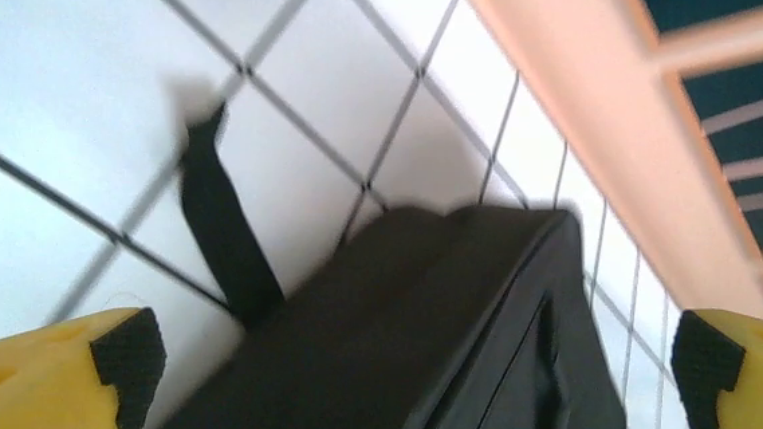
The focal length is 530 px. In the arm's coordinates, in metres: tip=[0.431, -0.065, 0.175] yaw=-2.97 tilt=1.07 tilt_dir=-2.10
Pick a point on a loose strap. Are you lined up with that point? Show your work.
Loose strap: pixel (224, 219)
Going straight down, the gripper lands at: (78, 311)
Error right in the image ≈ 0.055 m
Error up in the image ≈ 0.040 m
Image right, in the arm's axes = (cos(yaw), sin(yaw)) = (cos(-2.97), sin(-2.97)) = (-0.985, -0.171)
Image up, in the arm's axes = (-sin(yaw), cos(yaw)) = (0.171, -0.985)
Move = error right × image right + error up × image up = 0.055 × (-0.985, -0.171) + 0.040 × (0.171, -0.985) = (-0.047, -0.049) m
New position = tip + move = (0.431, -0.065) + (-0.047, -0.049) = (0.384, -0.114) m
Distance to move = √((-0.047)² + (-0.049)²) = 0.068 m
Lined up (within 0.02 m)? 0.068 ≥ 0.02, so no
